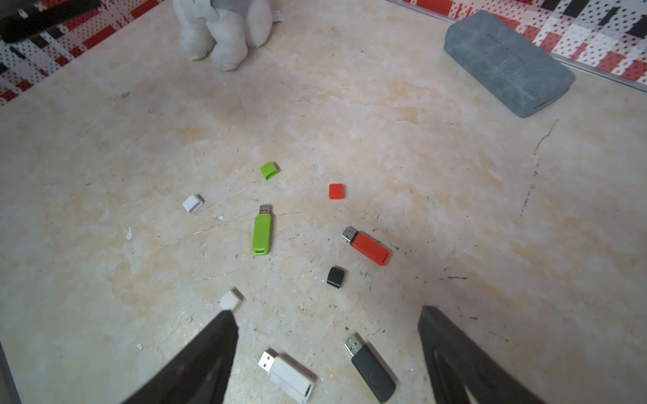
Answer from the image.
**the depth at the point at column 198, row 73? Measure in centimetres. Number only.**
40

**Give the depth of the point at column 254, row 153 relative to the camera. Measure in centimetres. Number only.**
32

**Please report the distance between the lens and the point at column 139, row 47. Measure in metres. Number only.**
0.44

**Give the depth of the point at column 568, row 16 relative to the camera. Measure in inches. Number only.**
13

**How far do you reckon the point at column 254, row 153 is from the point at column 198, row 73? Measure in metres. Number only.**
0.21

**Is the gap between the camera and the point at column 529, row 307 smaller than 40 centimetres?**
Yes.

